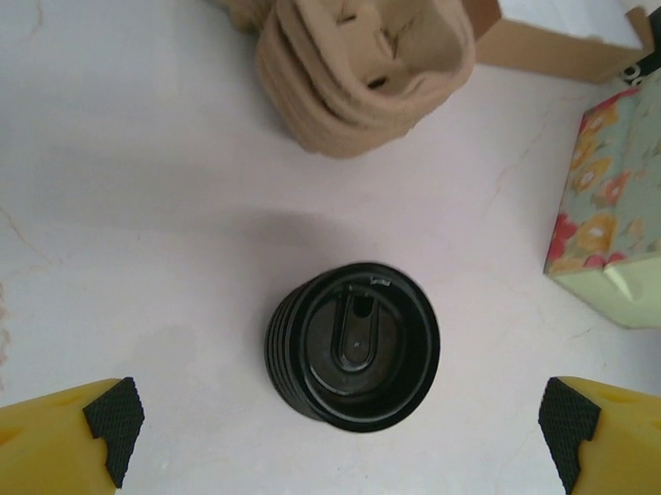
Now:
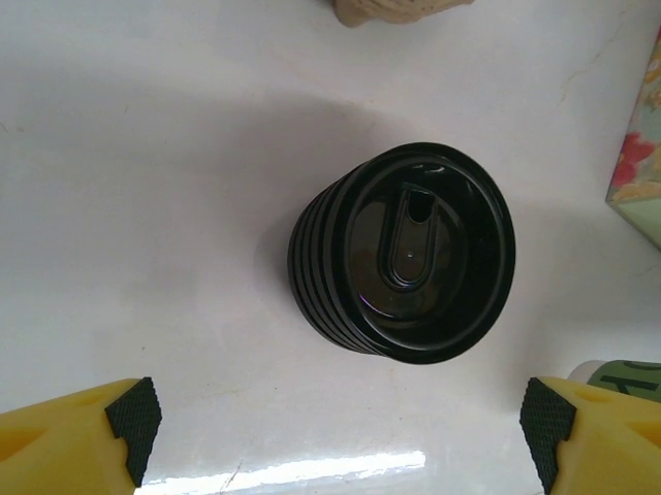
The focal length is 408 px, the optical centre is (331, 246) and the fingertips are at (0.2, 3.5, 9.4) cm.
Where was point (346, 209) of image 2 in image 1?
[302, 314]
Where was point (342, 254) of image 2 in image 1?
[298, 348]
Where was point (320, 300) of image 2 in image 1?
[284, 379]
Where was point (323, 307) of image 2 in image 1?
[286, 385]
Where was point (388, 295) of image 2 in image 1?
[340, 376]
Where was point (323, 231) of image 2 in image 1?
[285, 329]
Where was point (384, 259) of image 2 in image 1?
[336, 348]
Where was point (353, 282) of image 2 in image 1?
[308, 367]
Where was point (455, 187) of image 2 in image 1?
[390, 290]
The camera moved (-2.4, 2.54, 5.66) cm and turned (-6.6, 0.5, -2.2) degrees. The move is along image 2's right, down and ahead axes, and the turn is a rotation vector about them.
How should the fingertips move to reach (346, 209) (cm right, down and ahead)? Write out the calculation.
Match in image 1: (302, 314)
Lens distortion: small
Without the rotation = (302, 314) rotated by (6.6, -0.5, 2.2) degrees = (297, 265)
Shift in y = 265 - 209 = 56 px
Pixels from centre = 265 - 246 = 19 px
Depth = (focal length * move down - pixels from centre * move ahead) / shift = (408 * 2.54 - 19 * 5.66) / 56 = (1036.32 - 107.54) / 56 = 928.78 / 56 = 16.6 cm
Right of the camera = (x - centre x) * depth / focal length = (346 - 331) * 16.6 / 408 = 0.6 cm
Down from the camera = (y - centre y) * depth / focal length = (209 - 246) * 16.6 / 408 = -1.5 cm
Offset = (right, down, depth) - fingertips = (0.6, -1.5, 16.6) - (0.2, 3.5, 9.4) = (0.4, -5.0, 7.2) cm
Is that point where the fingertips would close? no
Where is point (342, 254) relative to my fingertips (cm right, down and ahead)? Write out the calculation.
Match in image 1: (298, 348)
Lens distortion: small
Without the rotation = (298, 348) rotated by (6.6, -0.5, 2.2) degrees = (292, 298)
Shift in x = 292 - 342 = -50 px
Pixels from centre = 292 - 331 = -39 px
Depth = (focal length * move right - pixels from centre * move ahead) / shift = (408 * (-2.4) - (-39) * 5.66) / (-50) = (-979.2 - (-220.74)) / (-50) = -758.46 / (-50) = 15.2 cm
Right of the camera = (x - centre x) * depth / focal length = (342 - 331) * 15.2 / 408 = 0.4 cm
Down from the camera = (y - centre y) * depth / focal length = (254 - 246) * 15.2 / 408 = 0.3 cm
Offset = (right, down, depth) - fingertips = (0.4, 0.3, 15.2) - (0.2, 3.5, 9.4) = (0.2, -3.2, 5.8) cm
Is that point where the fingertips would close? no
